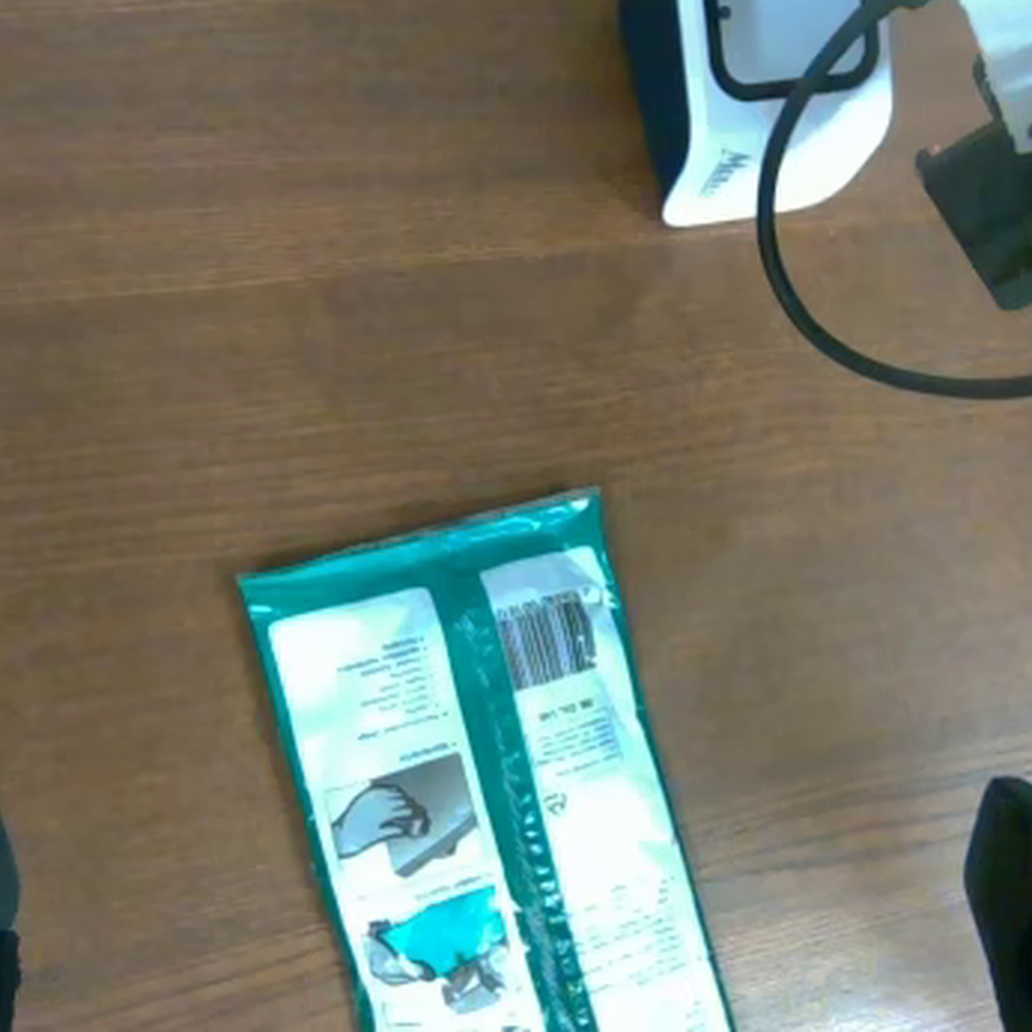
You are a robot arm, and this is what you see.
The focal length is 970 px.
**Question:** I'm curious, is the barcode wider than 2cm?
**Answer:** yep

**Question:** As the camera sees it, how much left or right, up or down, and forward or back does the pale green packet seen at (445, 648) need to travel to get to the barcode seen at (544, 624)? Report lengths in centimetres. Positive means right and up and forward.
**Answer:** +3.7, +0.7, +1.1

